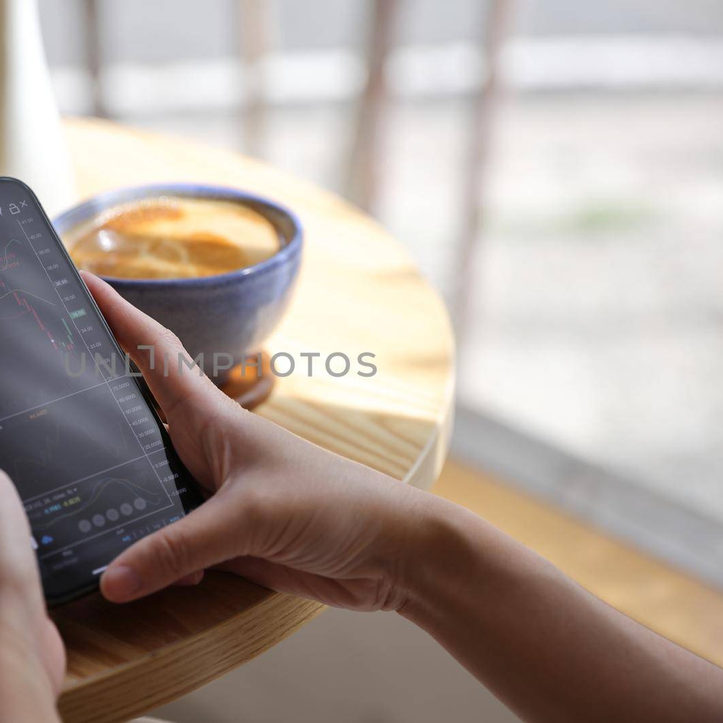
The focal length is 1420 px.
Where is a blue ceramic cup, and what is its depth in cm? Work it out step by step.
Location: (216, 298)
Endpoints: (84, 200), (277, 322)
Size in pixels = √((277 - 84)² + (322 - 200)²) = 228 px
Real size ≈ 8.8 cm
Depth = focal length × real size / size in pixels = 1420 × 8.8 / 228 = 54.8 cm
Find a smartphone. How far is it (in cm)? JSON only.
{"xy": [23, 370], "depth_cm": 50.0}
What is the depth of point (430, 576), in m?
0.484
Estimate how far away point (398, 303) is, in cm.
66.5
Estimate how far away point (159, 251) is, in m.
0.566
